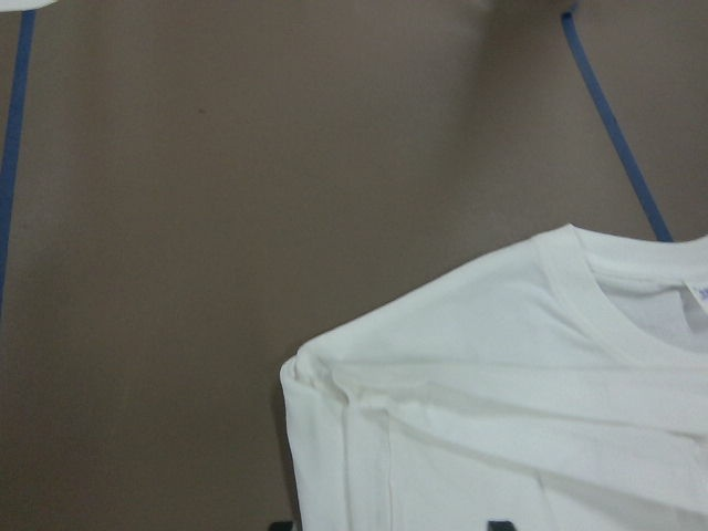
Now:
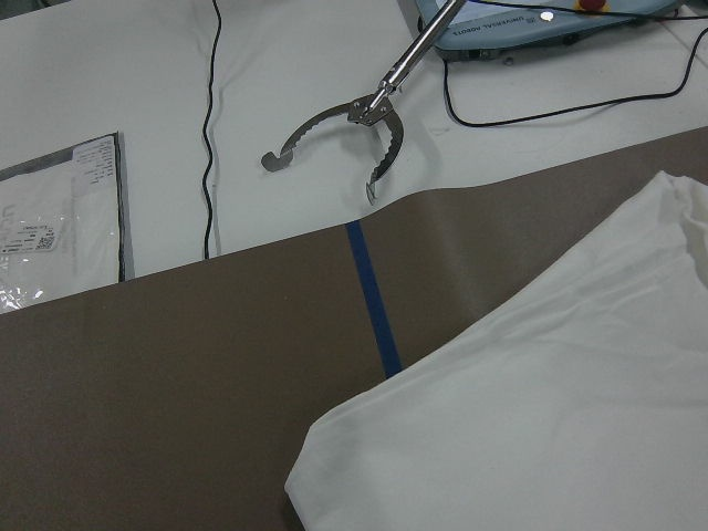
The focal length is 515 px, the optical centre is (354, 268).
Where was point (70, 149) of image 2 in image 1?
out of view
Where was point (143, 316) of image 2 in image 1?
out of view
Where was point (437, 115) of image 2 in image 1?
out of view
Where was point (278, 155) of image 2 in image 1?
out of view
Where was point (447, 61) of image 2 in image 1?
out of view
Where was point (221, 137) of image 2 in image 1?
out of view
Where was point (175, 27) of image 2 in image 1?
out of view
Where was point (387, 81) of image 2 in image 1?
out of view
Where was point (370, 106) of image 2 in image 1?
out of view
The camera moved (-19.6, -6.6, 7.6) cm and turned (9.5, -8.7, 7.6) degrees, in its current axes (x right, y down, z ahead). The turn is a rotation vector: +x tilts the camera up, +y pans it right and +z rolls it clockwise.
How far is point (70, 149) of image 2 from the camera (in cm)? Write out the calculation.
Same point in image 1: out of view, so can't triangulate
Depth ≈ 61.8 cm
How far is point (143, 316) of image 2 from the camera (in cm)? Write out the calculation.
Same point in image 1: out of view, so can't triangulate
Depth ≈ 34.6 cm
